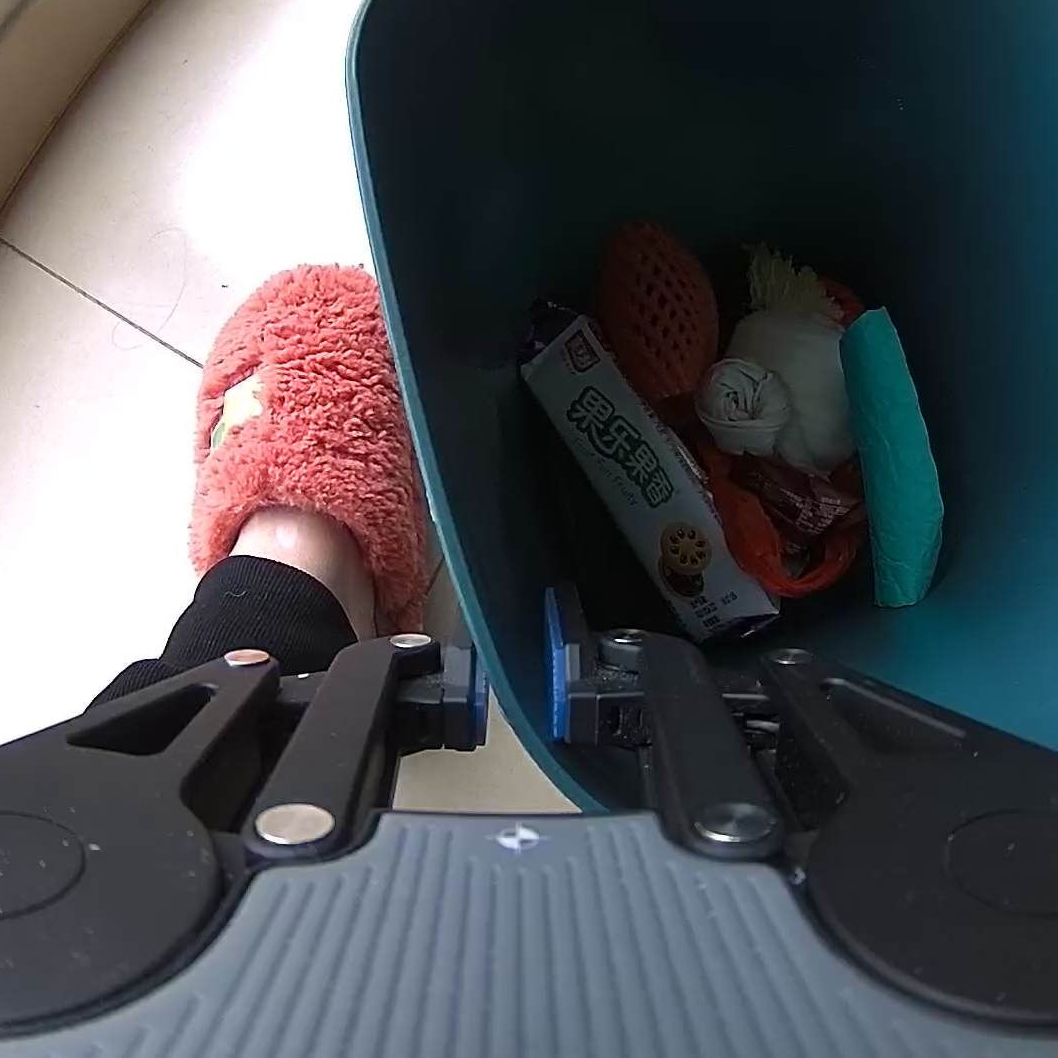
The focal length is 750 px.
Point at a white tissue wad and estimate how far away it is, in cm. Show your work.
Location: (774, 393)
Edge pixels: (698, 393), (787, 424)
Size in pixels = sqrt((787 - 698)^2 + (424 - 393)^2) = 94 px
Real size ≈ 4.5 cm
Depth = focal length * real size / size in pixels = 750 * 4.5 / 94 = 35.9 cm
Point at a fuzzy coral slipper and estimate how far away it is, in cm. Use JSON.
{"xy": [309, 438], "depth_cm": 35.1}
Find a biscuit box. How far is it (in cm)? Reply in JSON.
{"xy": [639, 468], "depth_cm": 35.6}
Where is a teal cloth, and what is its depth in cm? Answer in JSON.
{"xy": [894, 448], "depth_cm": 30.6}
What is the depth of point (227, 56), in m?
0.518
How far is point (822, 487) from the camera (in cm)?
34.7
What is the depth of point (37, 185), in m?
0.514
